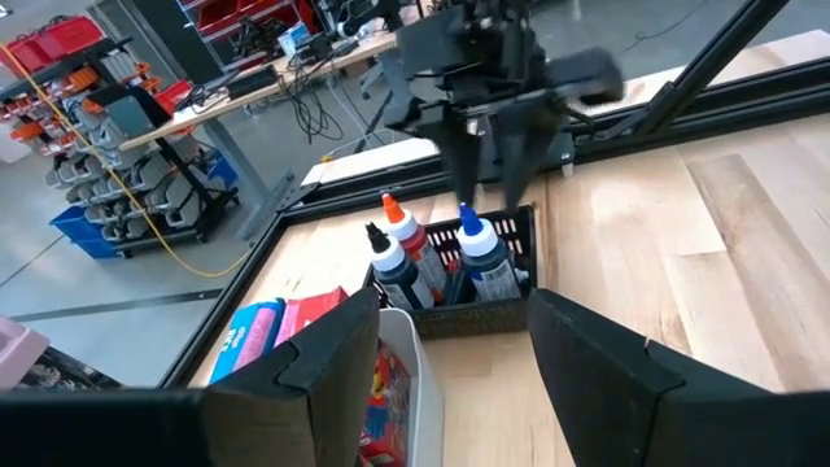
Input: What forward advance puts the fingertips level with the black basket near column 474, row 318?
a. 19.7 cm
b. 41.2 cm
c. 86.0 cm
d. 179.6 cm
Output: a. 19.7 cm
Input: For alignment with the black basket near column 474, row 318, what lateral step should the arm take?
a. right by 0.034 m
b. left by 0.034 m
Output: a. right by 0.034 m
